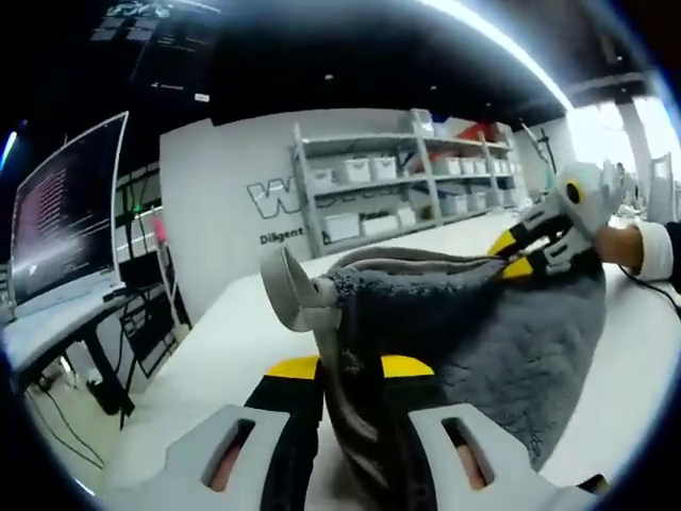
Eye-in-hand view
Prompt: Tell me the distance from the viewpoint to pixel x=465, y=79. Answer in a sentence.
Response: The depth is 2.22 metres.

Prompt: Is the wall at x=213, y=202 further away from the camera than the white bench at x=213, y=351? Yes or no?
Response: yes

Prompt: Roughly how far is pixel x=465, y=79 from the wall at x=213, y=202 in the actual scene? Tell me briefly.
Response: ~3.91 metres

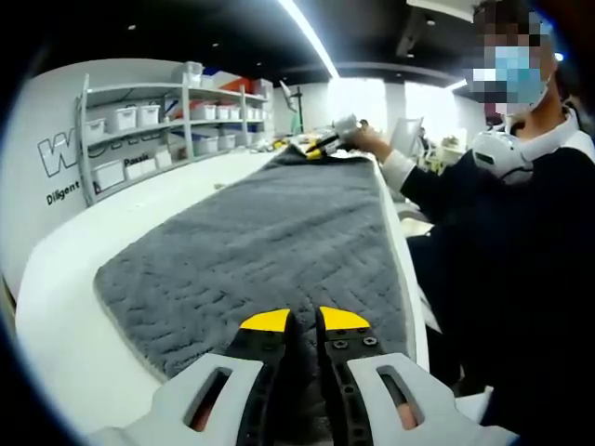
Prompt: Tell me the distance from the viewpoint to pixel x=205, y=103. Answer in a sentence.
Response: The depth is 2.91 metres.

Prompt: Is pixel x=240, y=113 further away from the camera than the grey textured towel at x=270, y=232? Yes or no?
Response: yes

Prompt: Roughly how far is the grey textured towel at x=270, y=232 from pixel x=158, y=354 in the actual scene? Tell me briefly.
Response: ~0.17 metres

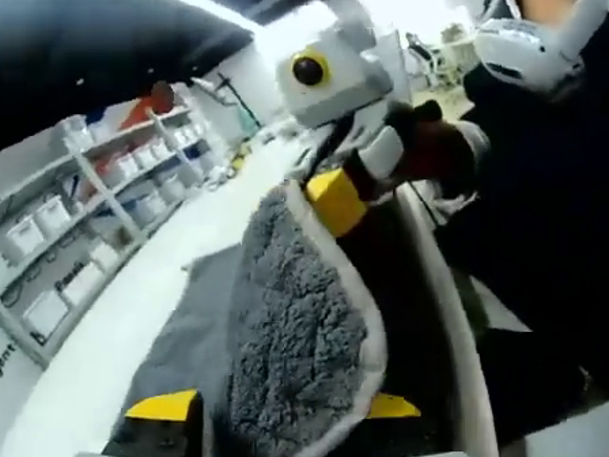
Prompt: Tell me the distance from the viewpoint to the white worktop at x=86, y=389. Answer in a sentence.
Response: The depth is 0.33 metres.

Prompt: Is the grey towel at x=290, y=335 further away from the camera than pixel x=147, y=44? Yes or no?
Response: no

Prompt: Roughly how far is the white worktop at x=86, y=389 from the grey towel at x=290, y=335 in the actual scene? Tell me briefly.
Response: ~0.50 metres

